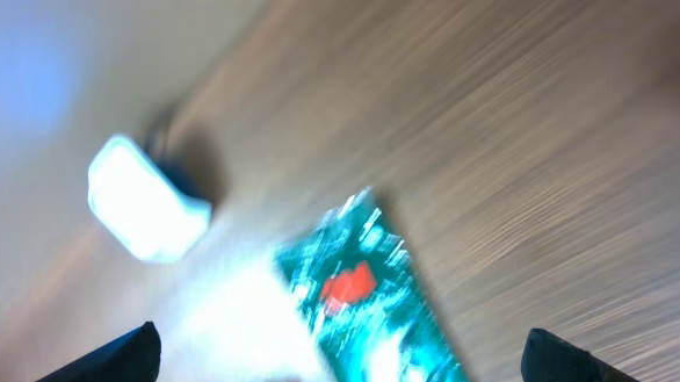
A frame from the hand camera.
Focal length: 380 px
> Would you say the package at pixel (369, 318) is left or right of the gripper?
right
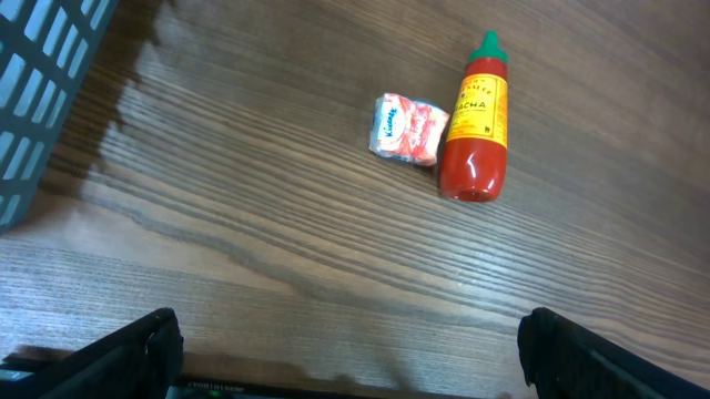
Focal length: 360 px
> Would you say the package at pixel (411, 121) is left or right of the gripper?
right
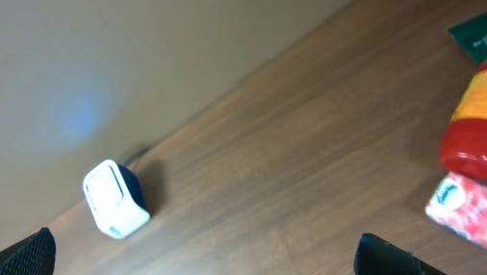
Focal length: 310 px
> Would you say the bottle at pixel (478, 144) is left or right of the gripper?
right
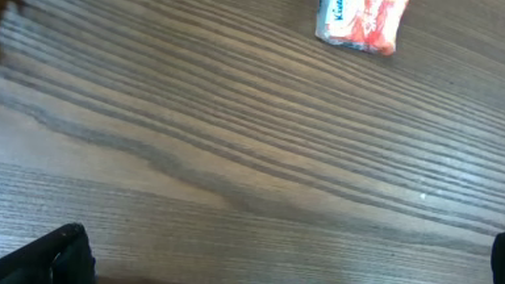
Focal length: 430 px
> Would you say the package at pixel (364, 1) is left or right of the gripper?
right
